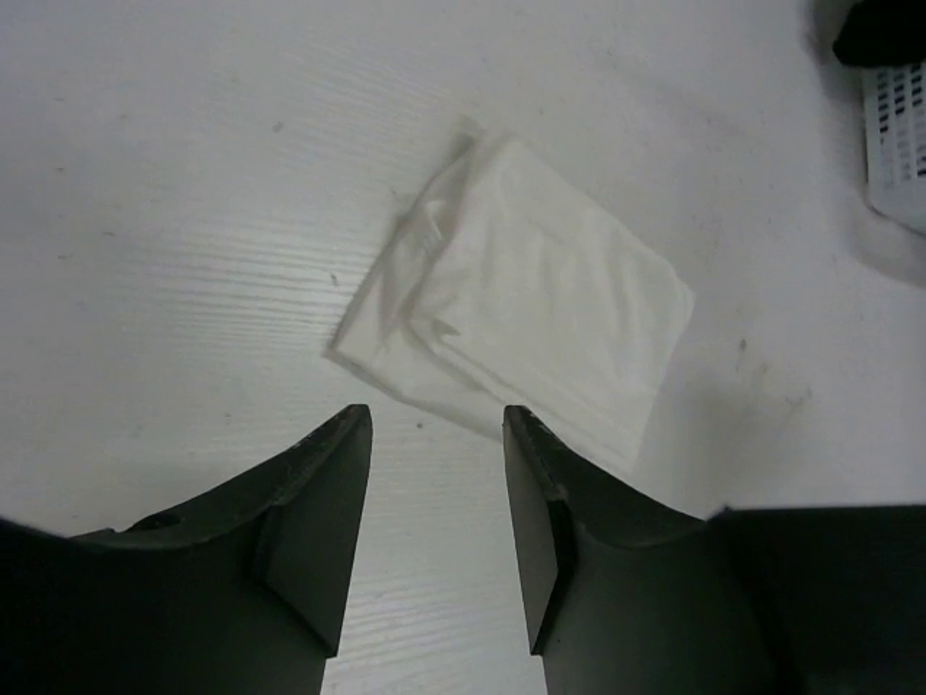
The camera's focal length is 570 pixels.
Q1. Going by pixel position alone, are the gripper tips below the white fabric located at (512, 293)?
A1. Yes.

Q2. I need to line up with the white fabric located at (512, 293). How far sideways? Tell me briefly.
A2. I'd say 1.4in to the right.

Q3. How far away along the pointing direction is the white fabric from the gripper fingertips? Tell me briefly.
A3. Still 4.9in.

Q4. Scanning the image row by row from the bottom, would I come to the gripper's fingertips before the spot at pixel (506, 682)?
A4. No.

